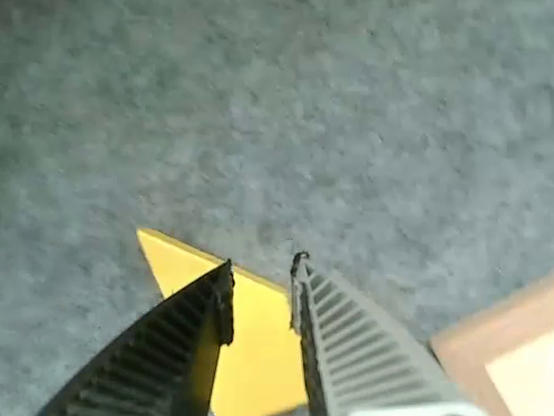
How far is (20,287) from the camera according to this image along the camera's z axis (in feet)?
0.584

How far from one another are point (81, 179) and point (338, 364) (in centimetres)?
11.8

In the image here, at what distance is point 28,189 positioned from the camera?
17.4cm

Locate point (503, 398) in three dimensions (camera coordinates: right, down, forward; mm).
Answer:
(68, 58, 156)

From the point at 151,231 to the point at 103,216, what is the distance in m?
0.018

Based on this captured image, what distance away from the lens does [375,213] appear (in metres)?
0.158

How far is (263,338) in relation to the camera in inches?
6.44

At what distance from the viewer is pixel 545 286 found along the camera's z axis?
0.151 meters

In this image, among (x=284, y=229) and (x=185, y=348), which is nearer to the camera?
(x=185, y=348)

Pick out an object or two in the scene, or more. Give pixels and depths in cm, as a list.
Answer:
- yellow triangle (259, 365): 16.6 cm

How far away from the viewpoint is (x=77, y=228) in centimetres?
17.2

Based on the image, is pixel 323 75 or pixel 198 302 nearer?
pixel 198 302

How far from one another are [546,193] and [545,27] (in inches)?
1.87

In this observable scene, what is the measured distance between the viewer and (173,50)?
16.2 cm

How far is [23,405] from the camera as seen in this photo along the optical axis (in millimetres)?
182

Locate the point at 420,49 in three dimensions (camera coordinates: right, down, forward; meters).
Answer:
(0.043, -0.047, 0.151)
